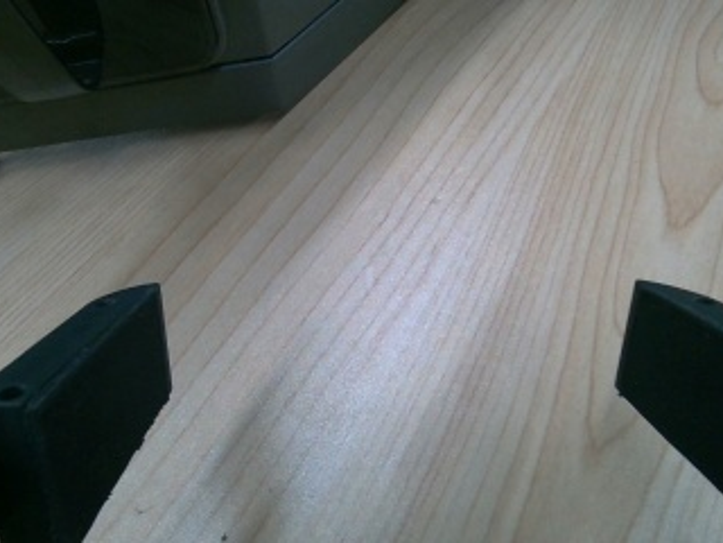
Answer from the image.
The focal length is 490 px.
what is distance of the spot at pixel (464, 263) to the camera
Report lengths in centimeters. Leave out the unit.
10.9

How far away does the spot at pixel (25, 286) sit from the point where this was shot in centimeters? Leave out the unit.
11.0

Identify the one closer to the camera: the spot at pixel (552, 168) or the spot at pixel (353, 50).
spot at pixel (552, 168)

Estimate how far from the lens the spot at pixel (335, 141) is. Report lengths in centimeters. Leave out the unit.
13.1

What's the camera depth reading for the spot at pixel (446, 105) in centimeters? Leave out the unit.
13.6

